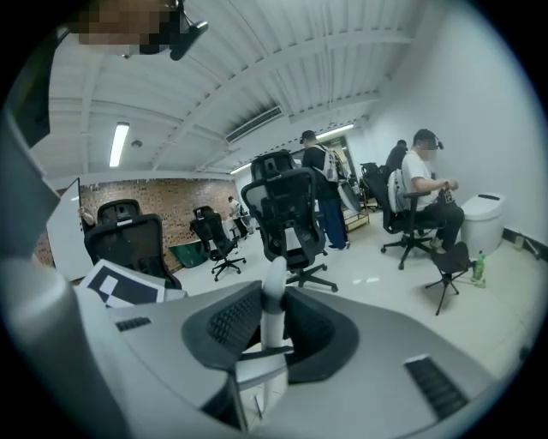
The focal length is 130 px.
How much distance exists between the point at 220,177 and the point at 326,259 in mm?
4765

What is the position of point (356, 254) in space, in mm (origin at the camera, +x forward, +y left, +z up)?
(1499, -1099, -471)

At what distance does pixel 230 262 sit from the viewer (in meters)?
2.148

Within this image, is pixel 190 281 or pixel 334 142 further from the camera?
pixel 334 142

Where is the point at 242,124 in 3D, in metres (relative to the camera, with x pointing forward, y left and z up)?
(2.641, 0.717, 2.219)

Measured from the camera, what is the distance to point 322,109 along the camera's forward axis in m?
2.495

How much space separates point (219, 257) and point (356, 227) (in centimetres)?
253.3

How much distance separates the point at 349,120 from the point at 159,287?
5.249m

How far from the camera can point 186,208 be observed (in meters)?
3.436

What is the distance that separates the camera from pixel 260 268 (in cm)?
195.7

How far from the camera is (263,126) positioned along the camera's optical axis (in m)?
2.422

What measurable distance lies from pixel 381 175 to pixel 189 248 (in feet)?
12.596

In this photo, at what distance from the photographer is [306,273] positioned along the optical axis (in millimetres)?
1275

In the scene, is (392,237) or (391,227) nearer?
(391,227)

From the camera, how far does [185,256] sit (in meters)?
2.757

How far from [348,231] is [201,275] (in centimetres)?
295.8

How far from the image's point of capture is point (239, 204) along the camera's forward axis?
4464mm

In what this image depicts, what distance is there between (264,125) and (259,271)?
282.4cm

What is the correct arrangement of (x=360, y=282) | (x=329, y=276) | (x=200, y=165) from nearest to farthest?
(x=360, y=282), (x=329, y=276), (x=200, y=165)

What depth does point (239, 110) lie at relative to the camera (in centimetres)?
210.8

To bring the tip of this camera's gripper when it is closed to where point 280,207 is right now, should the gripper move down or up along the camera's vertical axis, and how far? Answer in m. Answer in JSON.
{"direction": "up", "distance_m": 0.127}

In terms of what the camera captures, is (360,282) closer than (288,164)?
No

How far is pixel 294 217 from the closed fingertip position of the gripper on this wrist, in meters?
0.863

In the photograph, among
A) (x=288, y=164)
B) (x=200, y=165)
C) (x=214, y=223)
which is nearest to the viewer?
(x=288, y=164)

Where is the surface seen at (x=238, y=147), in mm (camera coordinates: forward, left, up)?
(3266, 956, 1950)

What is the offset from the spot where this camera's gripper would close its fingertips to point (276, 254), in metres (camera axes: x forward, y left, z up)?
(0.878, -0.038, -0.226)

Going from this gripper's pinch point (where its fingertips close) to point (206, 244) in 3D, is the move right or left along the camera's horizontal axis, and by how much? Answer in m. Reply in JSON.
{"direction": "left", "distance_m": 1.028}
